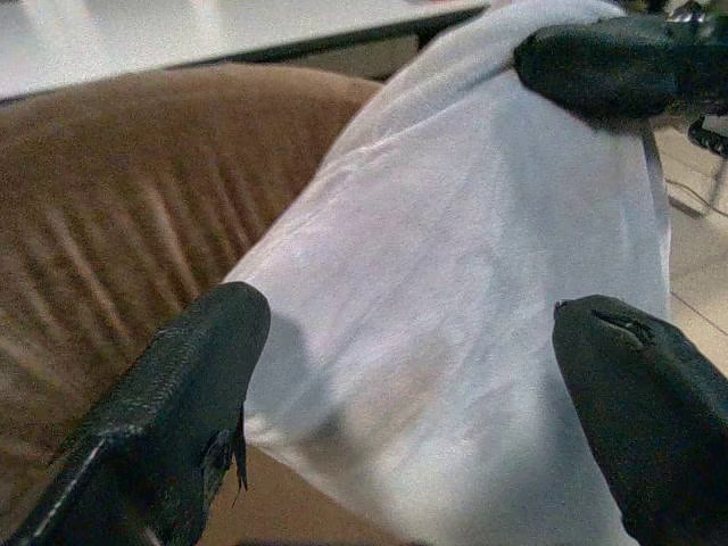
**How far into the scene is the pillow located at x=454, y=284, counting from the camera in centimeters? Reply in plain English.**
Approximately 15.0 cm.

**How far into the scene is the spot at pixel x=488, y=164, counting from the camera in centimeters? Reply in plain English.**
Approximately 15.6 cm.

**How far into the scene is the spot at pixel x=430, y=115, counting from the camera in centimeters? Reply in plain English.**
Approximately 16.0 cm.

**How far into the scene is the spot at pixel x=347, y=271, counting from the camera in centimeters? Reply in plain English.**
Approximately 14.2 cm.

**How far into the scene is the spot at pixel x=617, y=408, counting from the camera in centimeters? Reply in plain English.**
Approximately 7.8 cm.

